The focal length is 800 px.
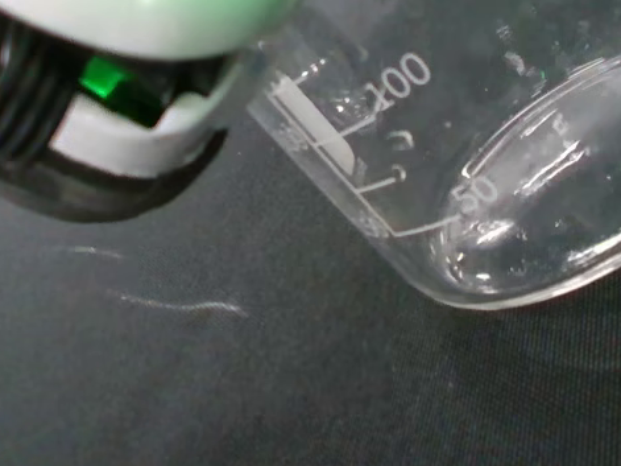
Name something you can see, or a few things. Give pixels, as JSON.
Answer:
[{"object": "held beaker", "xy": [518, 185]}]

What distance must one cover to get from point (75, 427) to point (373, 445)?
9.0 cm

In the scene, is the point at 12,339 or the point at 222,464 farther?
the point at 12,339

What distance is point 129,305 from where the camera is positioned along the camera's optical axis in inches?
8.63

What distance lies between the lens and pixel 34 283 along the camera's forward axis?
277 mm

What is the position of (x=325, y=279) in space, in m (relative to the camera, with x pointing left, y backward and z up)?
(-0.003, -0.171, -0.010)

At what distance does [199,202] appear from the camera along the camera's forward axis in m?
0.242

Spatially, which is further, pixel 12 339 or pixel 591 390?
pixel 12 339

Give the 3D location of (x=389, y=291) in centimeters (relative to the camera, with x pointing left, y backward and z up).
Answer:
(-1.5, -15.4, -1.1)

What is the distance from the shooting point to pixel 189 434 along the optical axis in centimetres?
16.0

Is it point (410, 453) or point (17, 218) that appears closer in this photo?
point (410, 453)

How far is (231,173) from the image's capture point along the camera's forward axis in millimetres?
243

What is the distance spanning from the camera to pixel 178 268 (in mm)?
218

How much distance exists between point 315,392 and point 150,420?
45 millimetres

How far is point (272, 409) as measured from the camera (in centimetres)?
15.0

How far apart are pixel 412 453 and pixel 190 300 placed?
0.302 feet

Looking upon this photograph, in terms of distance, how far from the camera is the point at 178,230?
0.774 feet
